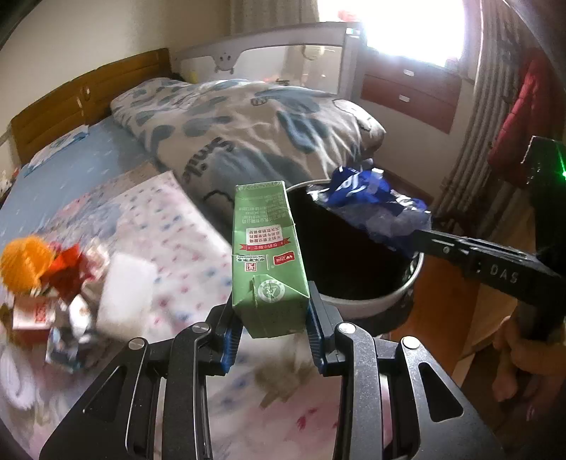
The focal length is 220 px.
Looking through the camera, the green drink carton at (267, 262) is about 10cm away.
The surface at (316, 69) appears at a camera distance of 71cm.
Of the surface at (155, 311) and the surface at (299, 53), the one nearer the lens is the surface at (155, 311).
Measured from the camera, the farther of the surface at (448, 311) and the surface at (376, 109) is the surface at (376, 109).
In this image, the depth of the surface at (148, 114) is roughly 77cm.
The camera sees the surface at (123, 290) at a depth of 16cm.
